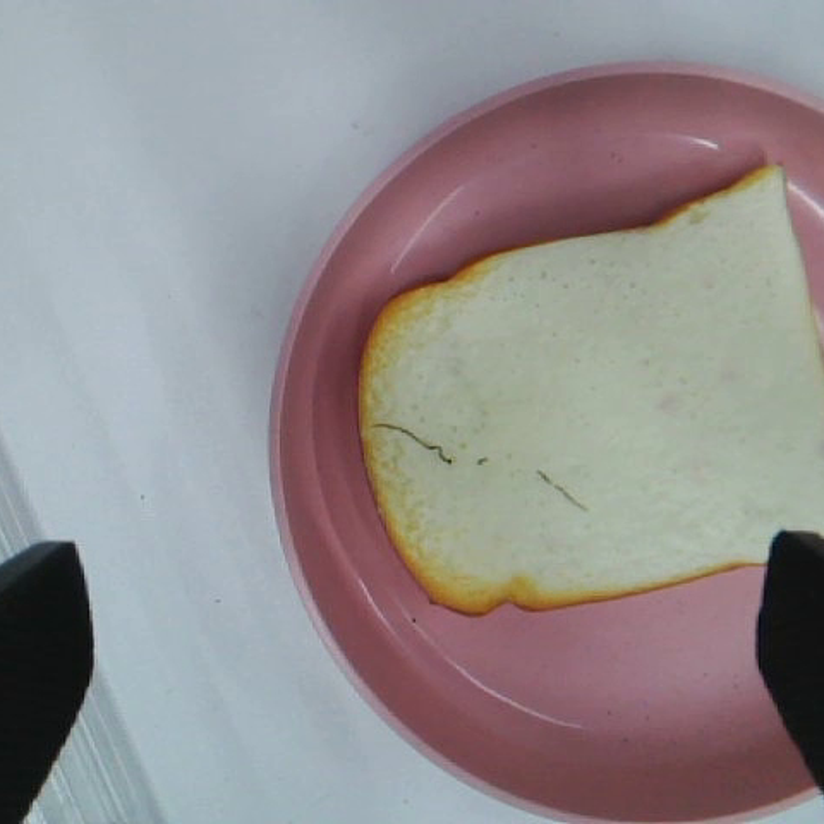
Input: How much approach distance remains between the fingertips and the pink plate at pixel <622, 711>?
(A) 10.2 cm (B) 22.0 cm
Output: (A)
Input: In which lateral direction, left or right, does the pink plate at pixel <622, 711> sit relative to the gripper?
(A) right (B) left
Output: (A)
